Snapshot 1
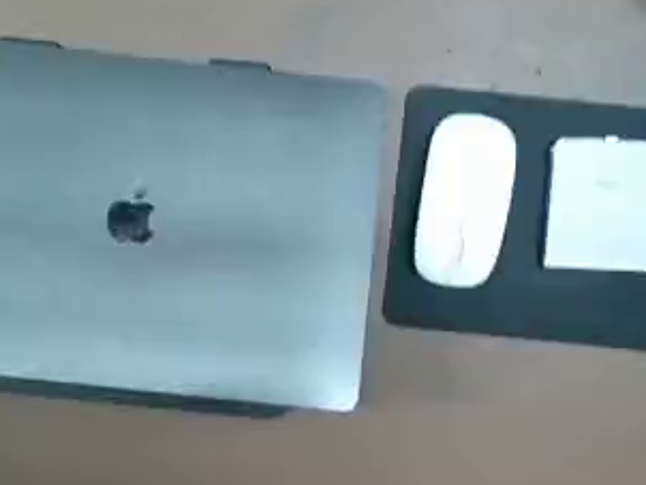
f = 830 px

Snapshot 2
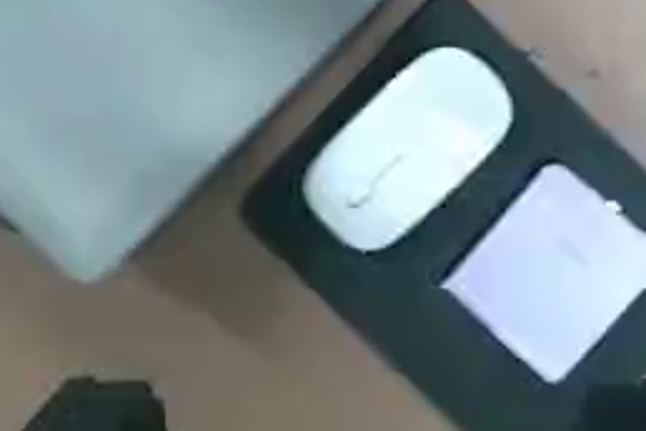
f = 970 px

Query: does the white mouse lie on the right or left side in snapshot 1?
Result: Right
